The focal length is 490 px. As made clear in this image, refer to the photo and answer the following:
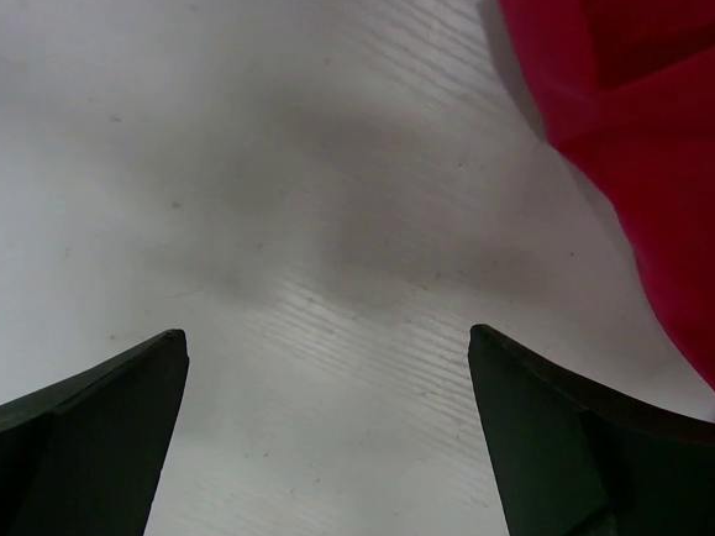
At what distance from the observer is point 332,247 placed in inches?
6.85

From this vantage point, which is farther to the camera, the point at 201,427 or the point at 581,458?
the point at 201,427

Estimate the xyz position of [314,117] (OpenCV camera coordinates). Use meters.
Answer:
(-0.014, -0.049, 0.161)

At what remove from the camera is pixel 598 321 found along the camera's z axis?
176mm

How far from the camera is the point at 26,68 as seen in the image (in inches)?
6.40

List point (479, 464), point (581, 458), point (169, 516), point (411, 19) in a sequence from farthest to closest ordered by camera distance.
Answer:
1. point (169, 516)
2. point (479, 464)
3. point (411, 19)
4. point (581, 458)

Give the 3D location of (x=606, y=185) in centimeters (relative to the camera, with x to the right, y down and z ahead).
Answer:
(7.9, -2.6, 15.6)

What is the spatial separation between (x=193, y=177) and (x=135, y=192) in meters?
0.023

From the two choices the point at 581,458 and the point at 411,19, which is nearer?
the point at 581,458

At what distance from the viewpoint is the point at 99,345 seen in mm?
194

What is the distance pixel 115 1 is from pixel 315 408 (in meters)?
0.160

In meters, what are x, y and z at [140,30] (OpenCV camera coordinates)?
(-0.071, -0.077, 0.156)

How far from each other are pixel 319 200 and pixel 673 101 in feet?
0.355

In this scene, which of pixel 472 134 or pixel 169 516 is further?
pixel 169 516

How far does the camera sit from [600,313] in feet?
0.573

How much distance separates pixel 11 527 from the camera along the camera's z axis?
0.227 ft

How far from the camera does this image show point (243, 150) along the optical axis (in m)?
0.166

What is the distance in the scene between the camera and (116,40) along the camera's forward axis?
158 mm

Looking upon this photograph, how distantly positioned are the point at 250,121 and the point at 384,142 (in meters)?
0.045

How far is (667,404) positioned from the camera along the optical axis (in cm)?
18.4

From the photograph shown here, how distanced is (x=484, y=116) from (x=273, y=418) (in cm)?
13.9

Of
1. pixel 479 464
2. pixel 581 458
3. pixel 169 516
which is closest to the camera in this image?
pixel 581 458

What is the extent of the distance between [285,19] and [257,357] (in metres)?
0.120
